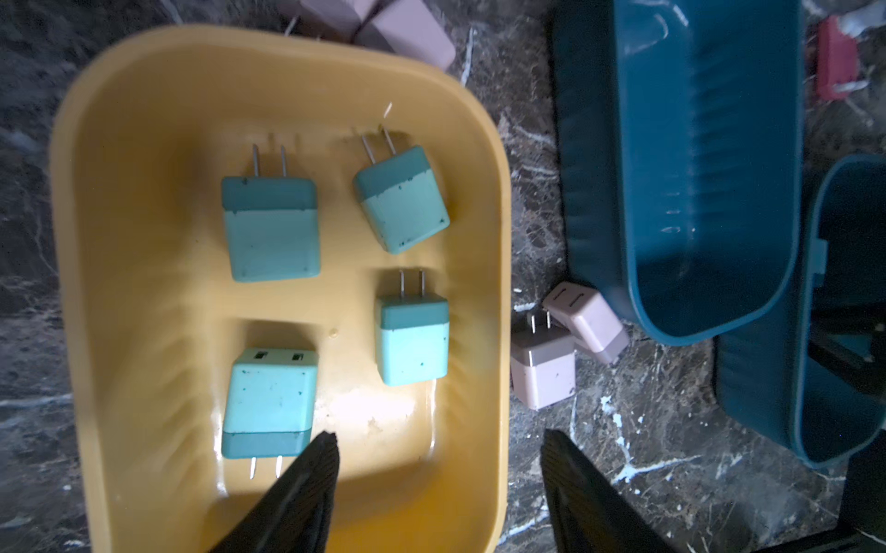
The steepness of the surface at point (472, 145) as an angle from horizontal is 86°.
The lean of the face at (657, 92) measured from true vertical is 88°.
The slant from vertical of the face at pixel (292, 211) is 88°.
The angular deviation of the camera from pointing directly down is 21°.
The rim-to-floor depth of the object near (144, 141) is 62 mm.
